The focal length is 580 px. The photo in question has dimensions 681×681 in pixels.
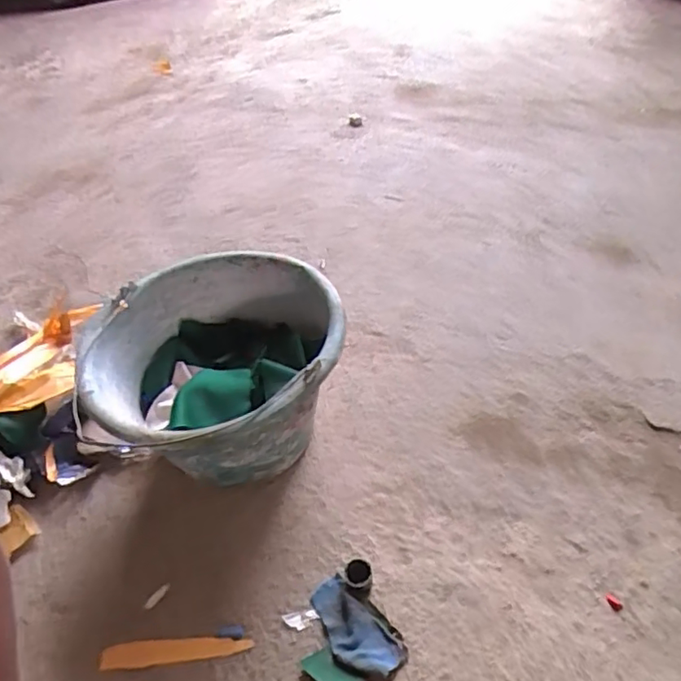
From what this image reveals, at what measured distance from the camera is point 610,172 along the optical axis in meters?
1.05

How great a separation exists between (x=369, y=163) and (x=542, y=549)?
80.2 centimetres

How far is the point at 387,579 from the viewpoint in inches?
20.98

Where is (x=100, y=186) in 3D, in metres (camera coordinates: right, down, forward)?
(-0.445, -0.286, 1.072)

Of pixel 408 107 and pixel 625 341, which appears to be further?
pixel 408 107

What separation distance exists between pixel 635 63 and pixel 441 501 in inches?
52.77

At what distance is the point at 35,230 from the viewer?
0.99 metres

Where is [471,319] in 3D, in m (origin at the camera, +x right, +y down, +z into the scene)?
(0.173, -0.028, 0.766)

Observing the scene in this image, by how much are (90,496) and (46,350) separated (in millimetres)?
194

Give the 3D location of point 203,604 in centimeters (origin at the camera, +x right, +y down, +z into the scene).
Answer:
(-12.6, 24.2, 53.1)

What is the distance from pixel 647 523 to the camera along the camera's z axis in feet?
1.84

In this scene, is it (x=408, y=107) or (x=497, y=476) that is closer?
(x=497, y=476)

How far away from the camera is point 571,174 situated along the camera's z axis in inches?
41.37

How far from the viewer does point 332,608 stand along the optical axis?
0.51 meters

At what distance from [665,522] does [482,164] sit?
740 mm

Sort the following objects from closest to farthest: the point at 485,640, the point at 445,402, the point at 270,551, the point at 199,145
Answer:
the point at 485,640 → the point at 270,551 → the point at 445,402 → the point at 199,145

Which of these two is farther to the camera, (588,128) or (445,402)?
(588,128)

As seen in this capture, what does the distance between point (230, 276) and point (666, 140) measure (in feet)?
3.15

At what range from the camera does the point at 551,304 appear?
78.0cm

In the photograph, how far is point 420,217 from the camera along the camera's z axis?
958 mm

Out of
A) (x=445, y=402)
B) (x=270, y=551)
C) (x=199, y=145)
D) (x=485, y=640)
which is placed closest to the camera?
(x=485, y=640)

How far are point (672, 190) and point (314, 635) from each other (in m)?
0.91

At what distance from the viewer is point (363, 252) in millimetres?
886
